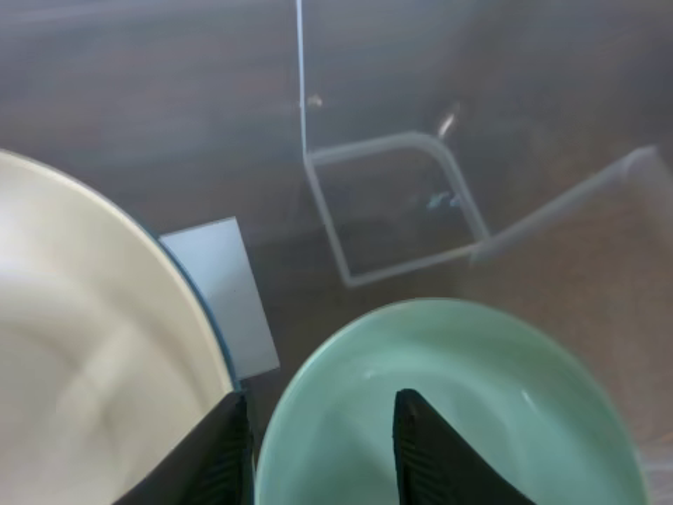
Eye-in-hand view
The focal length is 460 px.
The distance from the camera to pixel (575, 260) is 186 mm.
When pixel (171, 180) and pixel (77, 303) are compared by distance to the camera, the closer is pixel (77, 303).
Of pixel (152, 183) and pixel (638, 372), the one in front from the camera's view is pixel (638, 372).
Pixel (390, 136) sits 243 mm from the camera.
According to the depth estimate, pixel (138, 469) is 147 mm from the camera.
